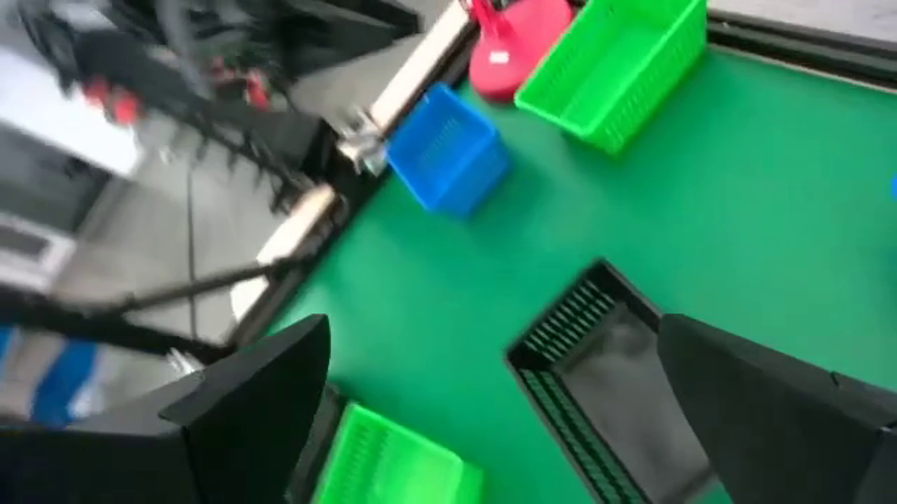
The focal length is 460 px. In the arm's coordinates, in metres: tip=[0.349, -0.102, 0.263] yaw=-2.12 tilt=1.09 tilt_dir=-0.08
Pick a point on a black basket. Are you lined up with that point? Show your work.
Black basket: at (568, 336)
Going straight down, the gripper lands at: (744, 452)
Gap right in the picture: about -0.098 m
Gap up in the picture: about 0.096 m
Picture right, in the arm's axes = (cos(yaw), sin(yaw)) = (cos(-2.12), sin(-2.12)) = (-0.522, -0.853)
Picture up, in the arm's axes = (-sin(yaw), cos(yaw)) = (0.853, -0.522)
Move = gap right * picture right + gap up * picture up = -0.098 * (-0.522, -0.853) + 0.096 * (0.853, -0.522) = (0.133, 0.033) m
Target = tip + move = (0.349, -0.102) + (0.133, 0.033) = (0.482, -0.069) m
Length of the move = sqrt(0.133^2 + 0.033^2) = 0.137 m
Lined up (within 0.02 m)? 0.137 >= 0.02, so no
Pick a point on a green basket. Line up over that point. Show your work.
Green basket: at (618, 62)
Going straight down, the gripper lands at: (744, 452)
Gap right in the picture: about -0.001 m
Gap up in the picture: about 0.368 m
Picture right, in the arm's axes = (cos(yaw), sin(yaw)) = (cos(-2.12), sin(-2.12)) = (-0.522, -0.853)
Picture up, in the arm's axes = (-sin(yaw), cos(yaw)) = (0.853, -0.522)
Move = gap right * picture right + gap up * picture up = -0.001 * (-0.522, -0.853) + 0.368 * (0.853, -0.522) = (0.314, -0.191) m
Target = tip + move = (0.349, -0.102) + (0.314, -0.191) = (0.663, -0.293) m
Length of the move = sqrt(0.314^2 + (-0.191)^2) = 0.368 m
Already lined up (within 0.02 m)? 0.368 >= 0.02, so no
